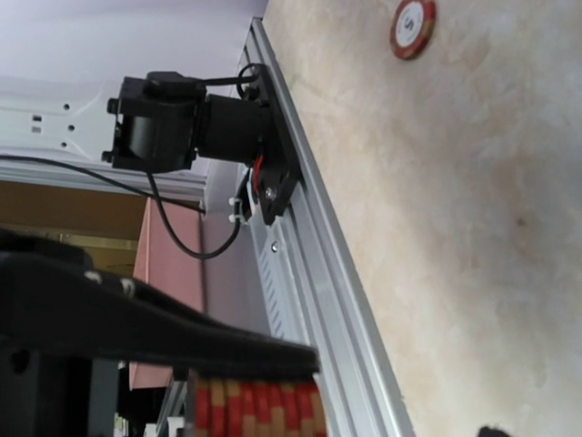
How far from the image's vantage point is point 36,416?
11.1 centimetres

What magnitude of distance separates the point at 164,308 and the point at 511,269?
0.414 feet

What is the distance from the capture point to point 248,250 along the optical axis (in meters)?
0.483

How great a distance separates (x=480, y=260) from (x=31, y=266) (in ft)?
0.530

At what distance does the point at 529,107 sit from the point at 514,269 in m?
0.062

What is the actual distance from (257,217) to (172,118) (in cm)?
13.1

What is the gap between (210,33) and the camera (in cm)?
59.7

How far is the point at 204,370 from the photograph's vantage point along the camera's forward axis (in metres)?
0.107

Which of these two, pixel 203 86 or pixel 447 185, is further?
pixel 203 86

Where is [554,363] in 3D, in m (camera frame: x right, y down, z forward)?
(0.091, 0.049, 0.141)

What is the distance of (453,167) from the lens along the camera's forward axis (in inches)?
8.01

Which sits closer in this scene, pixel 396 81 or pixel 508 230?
pixel 508 230

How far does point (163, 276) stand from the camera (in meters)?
0.647

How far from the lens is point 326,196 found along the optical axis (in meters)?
0.330

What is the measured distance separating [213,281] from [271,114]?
0.282 metres

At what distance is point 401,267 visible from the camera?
0.771ft

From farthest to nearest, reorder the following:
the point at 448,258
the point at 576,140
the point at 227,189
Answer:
the point at 227,189
the point at 448,258
the point at 576,140

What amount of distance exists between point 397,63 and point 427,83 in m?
0.036

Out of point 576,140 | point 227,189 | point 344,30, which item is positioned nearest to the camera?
point 576,140

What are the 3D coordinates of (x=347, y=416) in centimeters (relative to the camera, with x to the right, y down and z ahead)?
(3.7, 11.8, 26.4)

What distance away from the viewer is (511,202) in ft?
0.554

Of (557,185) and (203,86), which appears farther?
(203,86)

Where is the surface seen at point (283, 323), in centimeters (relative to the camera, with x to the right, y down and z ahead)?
(-0.3, 8.4, 37.0)
